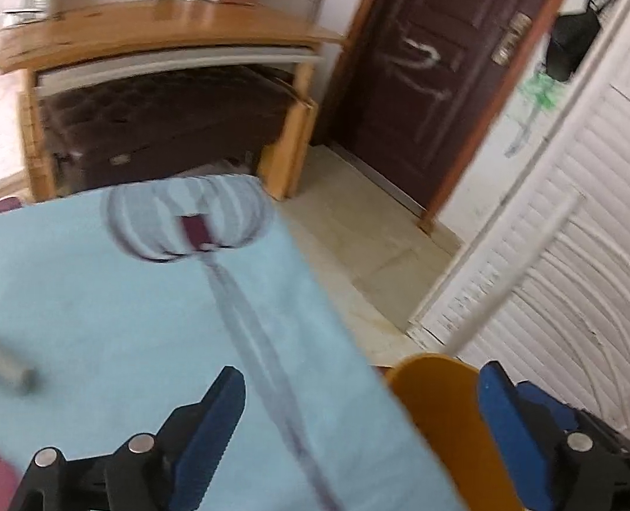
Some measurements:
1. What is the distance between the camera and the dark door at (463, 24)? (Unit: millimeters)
1257
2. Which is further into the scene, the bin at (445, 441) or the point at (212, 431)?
bin at (445, 441)
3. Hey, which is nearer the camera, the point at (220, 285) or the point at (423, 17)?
point at (220, 285)
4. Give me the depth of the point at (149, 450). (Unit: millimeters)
68
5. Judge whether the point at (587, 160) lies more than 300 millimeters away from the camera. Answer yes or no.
Yes.
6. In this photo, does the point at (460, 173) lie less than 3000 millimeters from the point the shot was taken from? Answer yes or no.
Yes.
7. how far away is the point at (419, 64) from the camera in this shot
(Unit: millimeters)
1485
